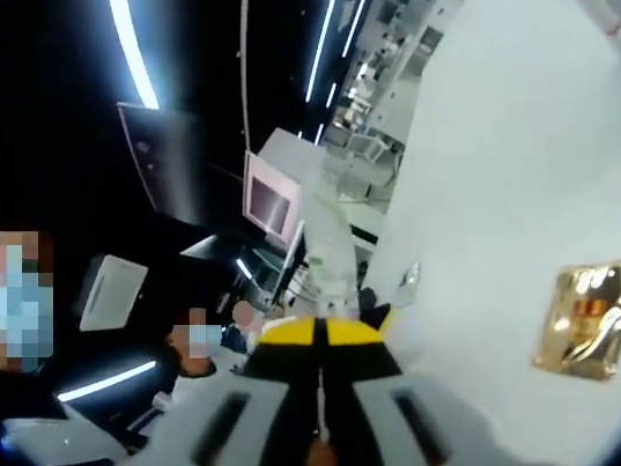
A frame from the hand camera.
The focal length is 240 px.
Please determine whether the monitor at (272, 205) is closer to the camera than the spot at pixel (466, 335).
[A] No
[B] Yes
[A]

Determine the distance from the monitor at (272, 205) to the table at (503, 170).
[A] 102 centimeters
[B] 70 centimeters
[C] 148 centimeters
[B]

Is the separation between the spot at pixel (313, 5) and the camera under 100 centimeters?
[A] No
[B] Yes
[A]

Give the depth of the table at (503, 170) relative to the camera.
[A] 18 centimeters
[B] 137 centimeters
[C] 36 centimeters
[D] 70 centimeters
[A]

